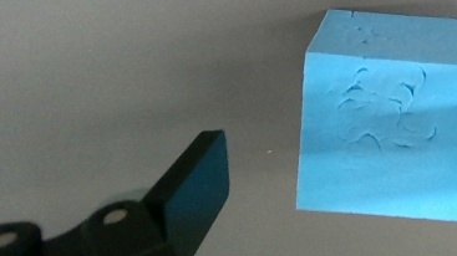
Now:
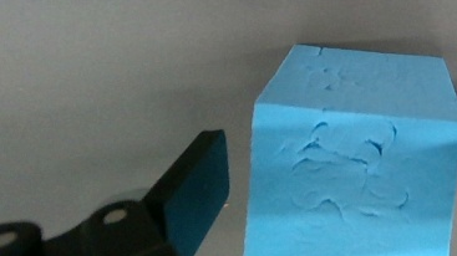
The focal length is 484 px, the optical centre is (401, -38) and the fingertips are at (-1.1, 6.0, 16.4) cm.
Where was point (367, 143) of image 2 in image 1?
[401, 85]
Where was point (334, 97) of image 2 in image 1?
[371, 48]
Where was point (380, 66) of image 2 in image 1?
[406, 25]
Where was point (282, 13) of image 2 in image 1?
out of view
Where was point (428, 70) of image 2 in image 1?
[449, 28]
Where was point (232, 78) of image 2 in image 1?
[273, 41]
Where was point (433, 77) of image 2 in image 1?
[454, 34]
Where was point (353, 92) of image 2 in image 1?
[386, 45]
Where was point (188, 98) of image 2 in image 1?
[235, 58]
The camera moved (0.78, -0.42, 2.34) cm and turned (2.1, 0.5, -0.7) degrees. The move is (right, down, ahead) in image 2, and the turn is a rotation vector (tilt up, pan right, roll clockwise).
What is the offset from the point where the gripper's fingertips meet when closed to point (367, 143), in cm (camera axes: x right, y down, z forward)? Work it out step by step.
In image 1: (401, 85)
Lens distortion: small
With the camera's turn undone = (401, 85) rotated by (-2.1, -0.5, 0.7) degrees = (395, 104)
Shift in y = 104 - 143 = -39 px
Pixels from centre = 104 - (-38) = 142 px
Depth = (focal length * move down - pixels from centre * move ahead) / shift = (484 * (-0.42) - 142 * 2.34) / (-39) = (-203.28 - 332.28) / (-39) = -535.56 / (-39) = 13.7 cm
Right of the camera = (x - centre x) * depth / focal length = (367 - 401) * 13.7 / 484 = -1.0 cm
Down from the camera = (y - centre y) * depth / focal length = (143 - (-38)) * 13.7 / 484 = 5.1 cm
From the fingertips = (right, down, depth) - fingertips = (-1.0, 5.1, 13.7) - (-1.1, 6.0, 16.4) = (0.1, -0.9, -2.7) cm
Between the fingers? maybe
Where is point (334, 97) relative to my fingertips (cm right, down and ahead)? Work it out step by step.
In image 1: (371, 48)
Lens distortion: small
With the camera's turn undone = (371, 48) rotated by (-2.1, -0.5, 0.7) degrees = (365, 66)
Shift in x = 365 - 334 = 31 px
Pixels from centre = 365 - 401 = -36 px
Depth = (focal length * move right - pixels from centre * move ahead) / shift = (484 * 0.78 - (-36) * 2.34) / 31 = (377.52 - (-84.24)) / 31 = 461.76 / 31 = 14.9 cm
Right of the camera = (x - centre x) * depth / focal length = (334 - 401) * 14.9 / 484 = -2.1 cm
Down from the camera = (y - centre y) * depth / focal length = (97 - (-38)) * 14.9 / 484 = 4.2 cm
From the fingertips = (right, down, depth) - fingertips = (-2.1, 4.2, 14.9) - (-1.1, 6.0, 16.4) = (-1.0, -1.8, -1.5) cm
Between the fingers? no
